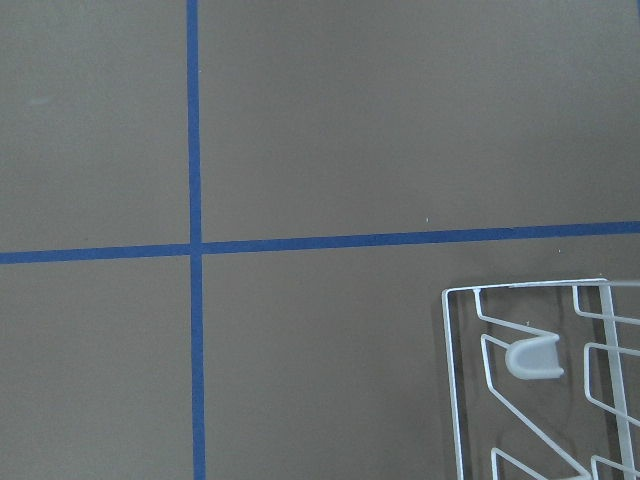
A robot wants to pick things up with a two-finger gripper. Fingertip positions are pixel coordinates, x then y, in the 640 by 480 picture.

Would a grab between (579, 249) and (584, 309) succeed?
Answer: No

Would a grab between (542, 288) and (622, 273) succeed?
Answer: No

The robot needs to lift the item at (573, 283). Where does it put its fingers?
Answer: [[584, 272], [586, 326]]

